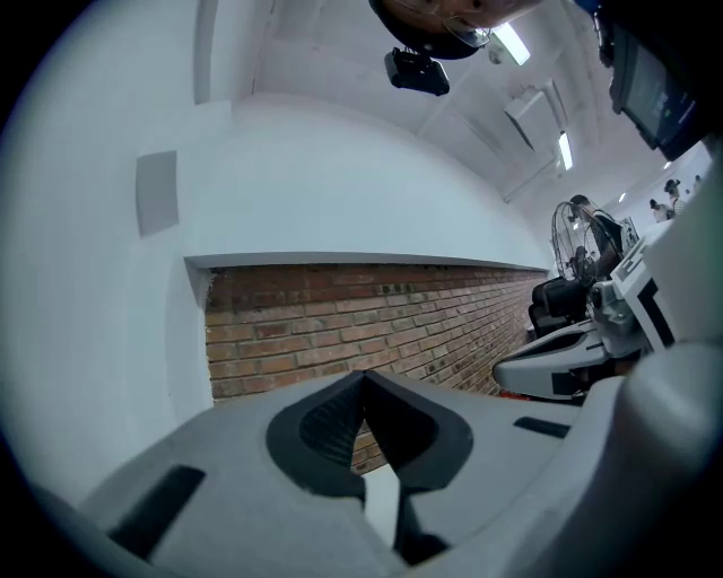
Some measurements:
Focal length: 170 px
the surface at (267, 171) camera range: 560 mm
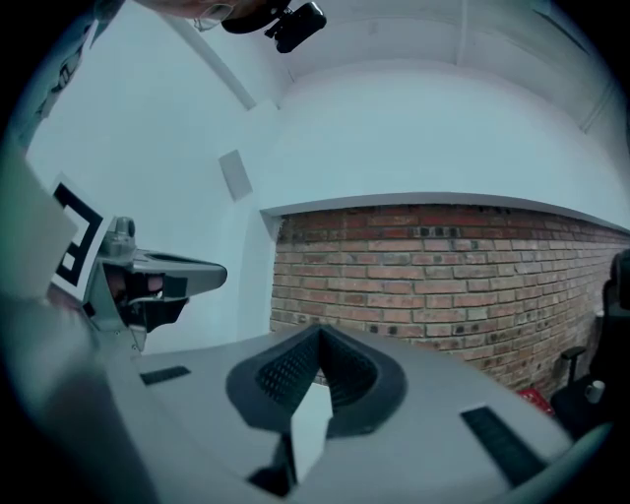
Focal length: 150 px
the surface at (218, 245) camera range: 630 mm
